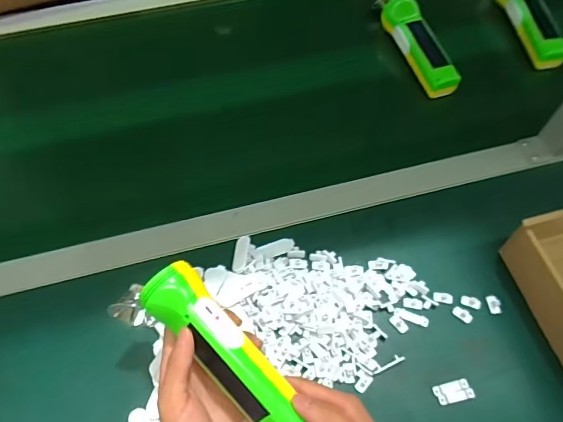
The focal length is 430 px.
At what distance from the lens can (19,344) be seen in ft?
1.445

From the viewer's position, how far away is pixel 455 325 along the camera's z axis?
0.468 m

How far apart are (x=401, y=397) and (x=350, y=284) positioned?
12.9cm

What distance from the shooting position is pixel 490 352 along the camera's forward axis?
0.457 metres

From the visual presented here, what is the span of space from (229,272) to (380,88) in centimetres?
50.6

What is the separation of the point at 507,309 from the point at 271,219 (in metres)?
0.290

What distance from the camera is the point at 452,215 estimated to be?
0.542m

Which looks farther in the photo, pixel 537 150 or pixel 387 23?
pixel 387 23

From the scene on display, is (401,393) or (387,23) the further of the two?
(387,23)

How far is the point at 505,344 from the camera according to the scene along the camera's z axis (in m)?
0.463

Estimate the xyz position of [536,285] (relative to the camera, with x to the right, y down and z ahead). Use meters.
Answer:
(0.272, 0.084, 0.462)

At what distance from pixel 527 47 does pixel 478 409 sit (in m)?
0.535

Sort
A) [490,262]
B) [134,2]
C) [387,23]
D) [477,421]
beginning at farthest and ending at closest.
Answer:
[134,2] > [387,23] > [490,262] > [477,421]

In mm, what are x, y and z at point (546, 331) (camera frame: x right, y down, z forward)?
(285, 134, 460)

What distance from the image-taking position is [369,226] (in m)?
0.543

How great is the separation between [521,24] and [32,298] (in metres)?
0.767

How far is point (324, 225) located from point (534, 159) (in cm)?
29.0

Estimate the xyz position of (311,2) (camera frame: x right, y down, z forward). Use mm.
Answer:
(57, -395, 903)

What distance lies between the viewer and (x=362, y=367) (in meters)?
0.435

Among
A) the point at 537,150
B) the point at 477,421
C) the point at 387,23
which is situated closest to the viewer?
the point at 477,421

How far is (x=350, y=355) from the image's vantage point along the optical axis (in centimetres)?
44.1

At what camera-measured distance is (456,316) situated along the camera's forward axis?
470 mm

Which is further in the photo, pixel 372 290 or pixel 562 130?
pixel 562 130
